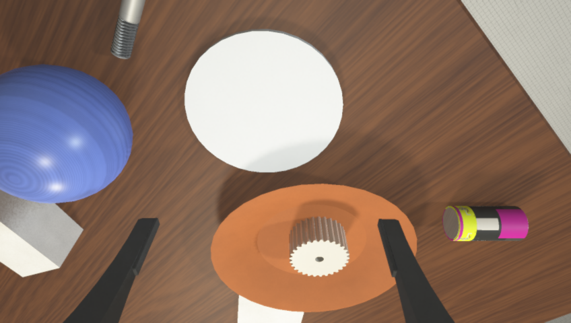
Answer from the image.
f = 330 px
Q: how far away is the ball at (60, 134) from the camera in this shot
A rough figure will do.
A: 6 inches.
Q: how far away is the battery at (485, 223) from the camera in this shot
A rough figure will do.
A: 9 inches.
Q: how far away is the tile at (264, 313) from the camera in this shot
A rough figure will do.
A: 14 inches.
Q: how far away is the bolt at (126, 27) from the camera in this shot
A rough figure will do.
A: 6 inches.
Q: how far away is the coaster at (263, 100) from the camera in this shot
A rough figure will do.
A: 8 inches.
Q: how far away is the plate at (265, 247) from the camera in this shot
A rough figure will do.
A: 11 inches.
